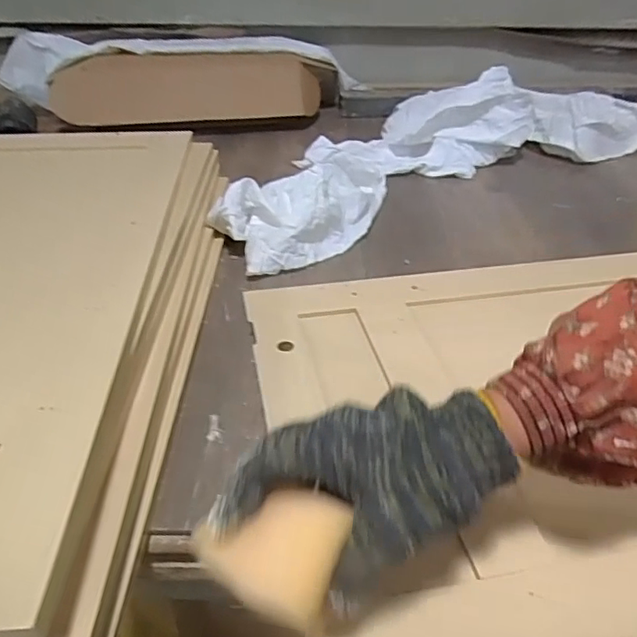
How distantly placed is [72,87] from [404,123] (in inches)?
22.68

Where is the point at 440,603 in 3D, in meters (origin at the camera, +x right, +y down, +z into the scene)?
(0.069, 0.160, 0.315)

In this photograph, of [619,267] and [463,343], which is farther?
[619,267]

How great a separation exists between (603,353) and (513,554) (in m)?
0.14

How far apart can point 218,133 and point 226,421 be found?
691 mm

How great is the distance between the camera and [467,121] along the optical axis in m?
0.88

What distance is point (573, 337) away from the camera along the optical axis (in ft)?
0.92

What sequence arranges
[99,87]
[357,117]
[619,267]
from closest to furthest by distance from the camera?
[619,267] → [99,87] → [357,117]

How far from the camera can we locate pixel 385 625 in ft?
0.99

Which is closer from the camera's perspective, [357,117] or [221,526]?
[221,526]

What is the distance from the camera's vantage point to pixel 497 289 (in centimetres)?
59.1

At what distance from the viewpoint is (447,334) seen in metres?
0.54

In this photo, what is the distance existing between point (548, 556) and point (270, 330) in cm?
29.1

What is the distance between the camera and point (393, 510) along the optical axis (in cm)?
26.0

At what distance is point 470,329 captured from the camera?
1.797 ft

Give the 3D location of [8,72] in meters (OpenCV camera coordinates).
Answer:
(-0.577, -0.457, 1.068)

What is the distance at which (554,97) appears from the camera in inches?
40.34

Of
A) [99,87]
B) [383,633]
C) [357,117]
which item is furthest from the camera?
[357,117]

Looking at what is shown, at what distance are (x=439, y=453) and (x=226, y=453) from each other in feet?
0.67

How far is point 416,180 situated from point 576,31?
28.08 inches

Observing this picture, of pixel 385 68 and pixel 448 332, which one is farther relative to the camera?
pixel 385 68

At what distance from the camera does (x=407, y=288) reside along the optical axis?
58.6cm

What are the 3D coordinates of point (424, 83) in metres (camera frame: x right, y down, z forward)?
(0.262, -0.582, 1.426)
